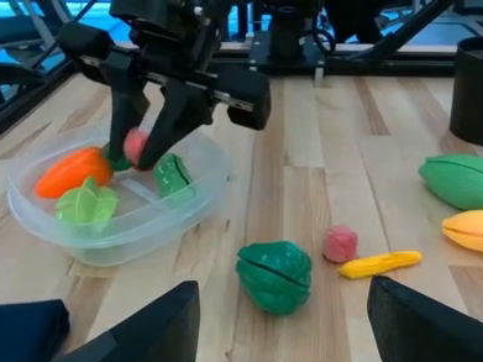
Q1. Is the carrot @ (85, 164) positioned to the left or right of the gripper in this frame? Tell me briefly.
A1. To line up with the carrot @ (85, 164), the gripper must shift left.

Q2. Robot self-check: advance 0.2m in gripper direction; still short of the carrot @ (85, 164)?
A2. yes

